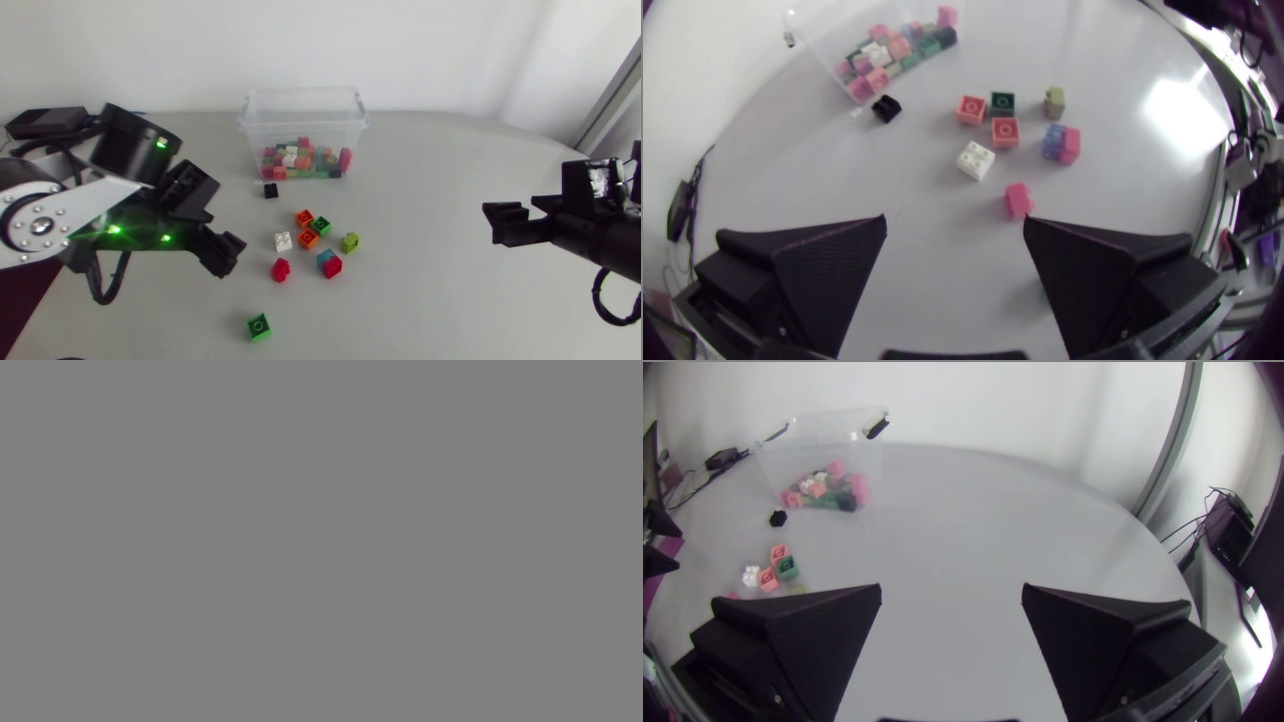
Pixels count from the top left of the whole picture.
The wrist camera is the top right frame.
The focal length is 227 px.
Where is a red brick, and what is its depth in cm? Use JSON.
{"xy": [1019, 198], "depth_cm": 21.5}
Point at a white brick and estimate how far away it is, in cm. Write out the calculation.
Pixel: (976, 159)
Edges: (961, 151), (988, 169)
Span in pixels = sqrt((988 - 961)^2 + (169 - 151)^2) = 32 px
Physical span ≈ 3.6 cm
Depth = focal length * physical span / span in pixels = 227 * 3.6 / 32 = 25.5 cm
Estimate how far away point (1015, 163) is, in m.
0.265
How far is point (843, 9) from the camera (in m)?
0.186
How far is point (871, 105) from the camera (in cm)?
33.7
